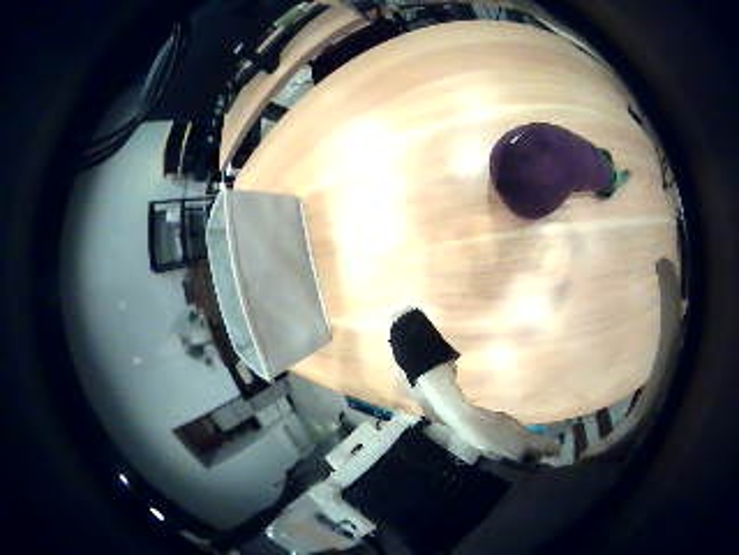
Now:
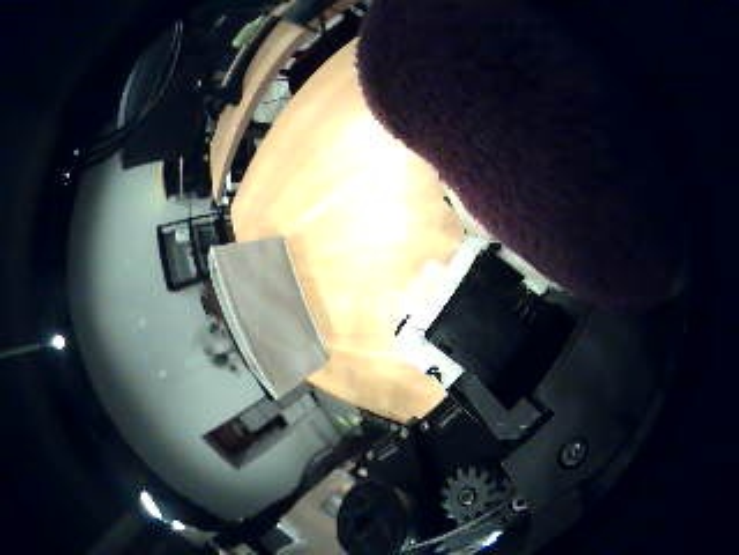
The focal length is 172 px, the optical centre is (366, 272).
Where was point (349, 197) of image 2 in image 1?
[389, 153]
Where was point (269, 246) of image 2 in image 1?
[284, 201]
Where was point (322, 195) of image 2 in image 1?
[357, 152]
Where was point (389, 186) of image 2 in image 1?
[432, 144]
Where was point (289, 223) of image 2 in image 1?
[310, 183]
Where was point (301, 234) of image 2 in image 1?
[321, 193]
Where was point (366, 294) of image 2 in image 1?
[394, 251]
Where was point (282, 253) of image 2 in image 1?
[297, 213]
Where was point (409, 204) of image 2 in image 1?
[451, 160]
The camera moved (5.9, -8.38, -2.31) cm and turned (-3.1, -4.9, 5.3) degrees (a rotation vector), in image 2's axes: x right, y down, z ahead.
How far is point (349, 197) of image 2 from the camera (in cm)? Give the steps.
Same point in image 1: (389, 153)
Lens distortion: too large to triangulate
Estimated depth ~ 23.3 cm
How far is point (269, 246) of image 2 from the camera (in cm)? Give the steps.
Same point in image 1: (284, 201)
Lens distortion: too large to triangulate
Estimated depth ~ 33.4 cm
